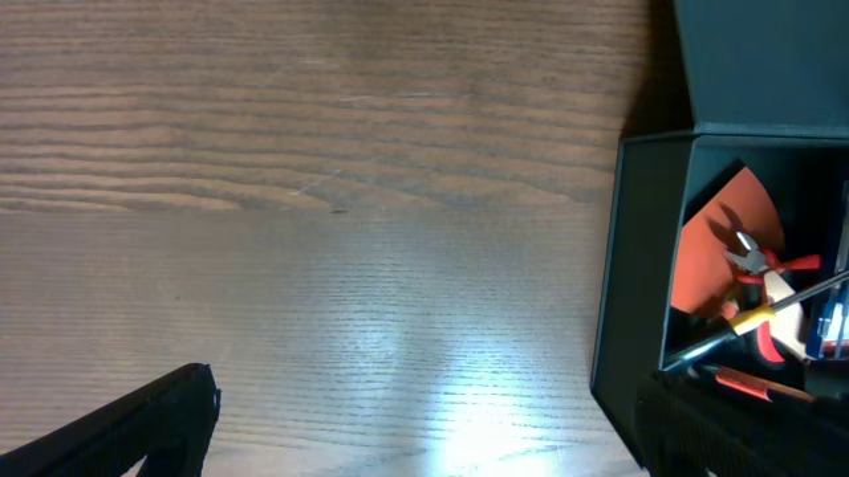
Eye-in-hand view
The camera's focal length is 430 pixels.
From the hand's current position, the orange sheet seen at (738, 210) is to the right.
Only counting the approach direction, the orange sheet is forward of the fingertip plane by 18.1 centimeters.
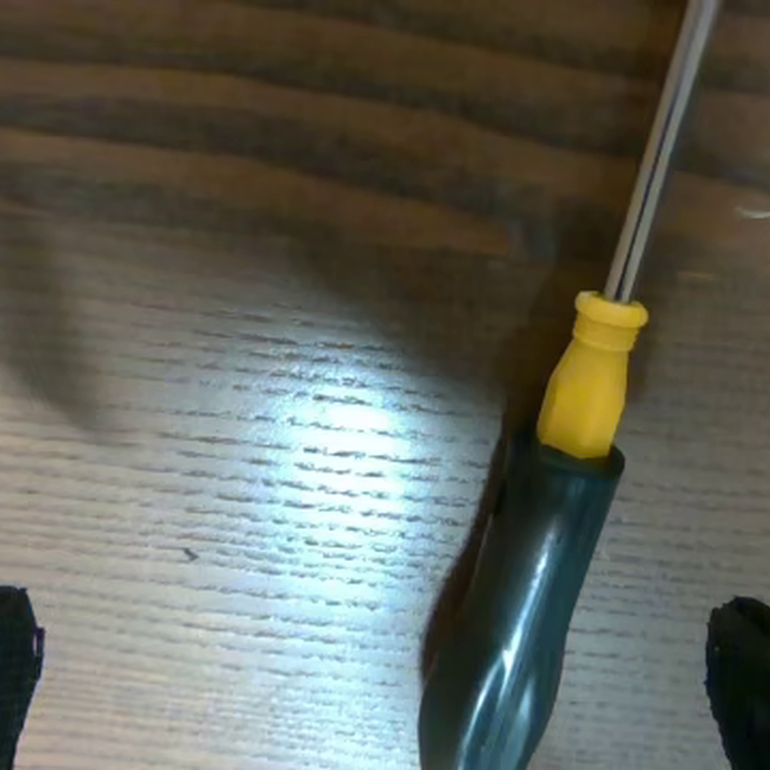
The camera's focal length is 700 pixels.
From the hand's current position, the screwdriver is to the right.
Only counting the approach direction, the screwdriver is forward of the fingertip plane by 1.3 centimeters.
